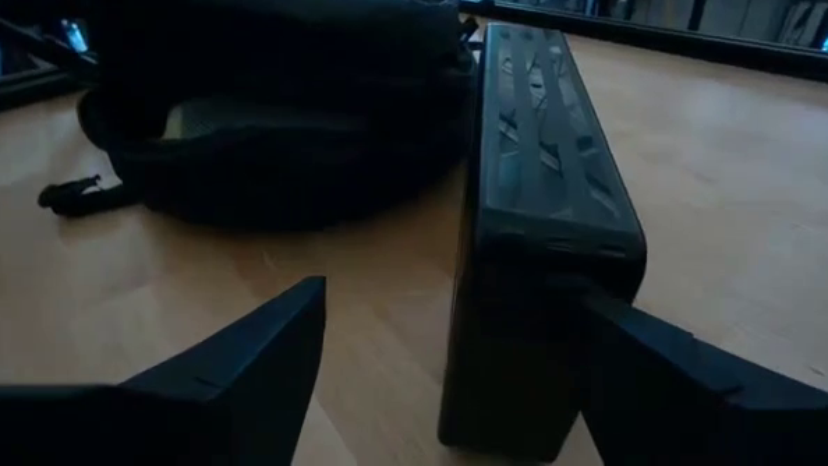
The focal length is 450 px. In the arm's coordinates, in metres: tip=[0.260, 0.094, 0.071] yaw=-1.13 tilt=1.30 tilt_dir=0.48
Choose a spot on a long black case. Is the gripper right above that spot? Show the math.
Long black case: pixel (537, 215)
Spot straight below the gripper: (448, 371)
Offset right in the image ~ 0.024 m
Offset up in the image ~ 0.003 m
Image right, in the arm's axes = (cos(yaw), sin(yaw)) = (cos(-1.13), sin(-1.13)) = (0.427, -0.904)
Image up, in the arm's axes = (-sin(yaw), cos(yaw)) = (0.904, 0.427)
Move = offset right * image right + offset up * image up = 0.024 * (0.427, -0.904) + 0.003 * (0.904, 0.427) = (0.013, -0.020) m
Target = tip + move = (0.260, 0.094) + (0.013, -0.020) = (0.273, 0.074) m
Length of the move = sqrt(0.013**2 + (-0.020)**2) = 0.024 m
Lined up (within 0.02 m)? 0.024 >= 0.02, so no
